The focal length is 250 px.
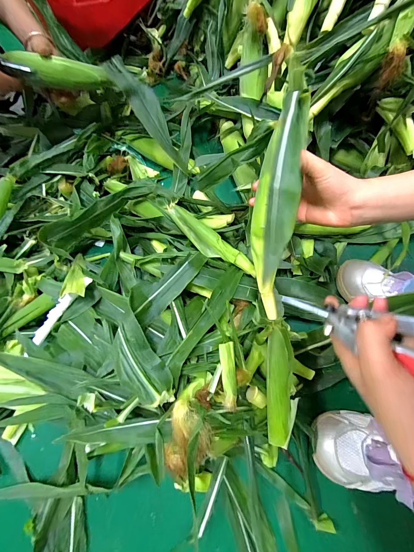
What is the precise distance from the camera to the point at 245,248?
1.670 feet

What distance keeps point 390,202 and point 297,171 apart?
0.119 meters

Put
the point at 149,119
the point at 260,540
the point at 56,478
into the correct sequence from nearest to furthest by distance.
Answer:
the point at 260,540 → the point at 56,478 → the point at 149,119

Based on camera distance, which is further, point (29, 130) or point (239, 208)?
point (29, 130)

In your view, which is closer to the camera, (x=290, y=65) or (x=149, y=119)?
(x=290, y=65)

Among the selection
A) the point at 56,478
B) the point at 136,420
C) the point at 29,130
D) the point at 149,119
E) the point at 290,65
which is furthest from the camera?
the point at 29,130

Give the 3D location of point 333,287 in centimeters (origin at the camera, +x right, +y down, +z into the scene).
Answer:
(24.5, 1.6, 47.2)

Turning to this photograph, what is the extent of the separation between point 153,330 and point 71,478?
0.258 metres

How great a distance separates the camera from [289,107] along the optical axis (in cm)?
26.1

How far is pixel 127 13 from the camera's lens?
0.651 metres

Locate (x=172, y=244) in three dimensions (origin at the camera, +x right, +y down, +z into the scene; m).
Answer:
(-0.069, -0.071, 0.511)

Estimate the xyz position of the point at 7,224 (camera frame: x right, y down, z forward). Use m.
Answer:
(-0.411, -0.115, 0.537)

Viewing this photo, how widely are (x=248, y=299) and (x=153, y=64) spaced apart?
0.801 metres

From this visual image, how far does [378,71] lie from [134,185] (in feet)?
1.644

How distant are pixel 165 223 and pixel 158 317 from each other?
8.27 inches

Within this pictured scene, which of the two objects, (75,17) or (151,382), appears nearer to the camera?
(151,382)

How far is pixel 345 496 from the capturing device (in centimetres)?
42.1

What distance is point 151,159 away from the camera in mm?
626

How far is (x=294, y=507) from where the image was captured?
16.16 inches

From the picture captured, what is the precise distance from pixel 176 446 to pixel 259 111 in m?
0.562

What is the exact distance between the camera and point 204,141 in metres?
0.686

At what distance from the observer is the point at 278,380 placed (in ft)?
1.254

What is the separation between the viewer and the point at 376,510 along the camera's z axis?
41.1 centimetres
